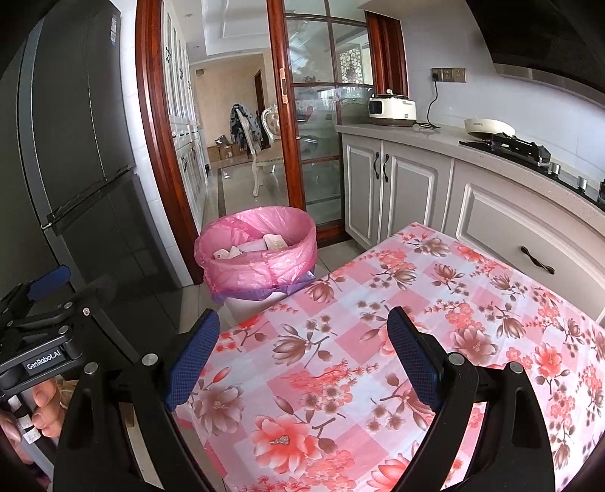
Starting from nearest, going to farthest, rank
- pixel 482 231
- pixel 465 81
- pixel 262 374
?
pixel 262 374 < pixel 482 231 < pixel 465 81

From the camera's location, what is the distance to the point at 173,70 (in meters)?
1.334

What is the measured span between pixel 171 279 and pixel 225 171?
3.393m

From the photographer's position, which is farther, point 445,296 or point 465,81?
point 465,81

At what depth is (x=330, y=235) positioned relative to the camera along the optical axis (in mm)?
1641

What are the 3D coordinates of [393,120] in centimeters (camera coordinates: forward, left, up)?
(105.7, -48.2, 69.7)

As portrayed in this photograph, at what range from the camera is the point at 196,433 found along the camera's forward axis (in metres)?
0.200

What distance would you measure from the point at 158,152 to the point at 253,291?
104.1cm

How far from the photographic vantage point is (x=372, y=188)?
3.590ft

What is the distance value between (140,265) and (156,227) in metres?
0.393

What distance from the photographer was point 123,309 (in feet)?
1.911

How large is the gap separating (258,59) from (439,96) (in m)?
4.886

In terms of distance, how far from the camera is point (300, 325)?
1.120ft

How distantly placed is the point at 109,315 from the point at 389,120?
58.24 inches

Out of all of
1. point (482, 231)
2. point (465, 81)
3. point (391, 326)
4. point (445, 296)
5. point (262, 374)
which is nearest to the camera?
point (391, 326)

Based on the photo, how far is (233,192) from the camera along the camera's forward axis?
2.916 m

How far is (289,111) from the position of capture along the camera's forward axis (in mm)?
1143

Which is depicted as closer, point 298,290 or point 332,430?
point 332,430

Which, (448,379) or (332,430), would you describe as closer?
(448,379)

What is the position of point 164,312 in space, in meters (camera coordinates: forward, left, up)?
(0.939, 0.665, -0.294)

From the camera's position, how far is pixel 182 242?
4.073ft

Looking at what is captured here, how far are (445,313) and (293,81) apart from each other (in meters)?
1.354

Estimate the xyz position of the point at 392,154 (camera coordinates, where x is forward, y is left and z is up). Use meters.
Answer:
(0.861, -0.364, 0.395)
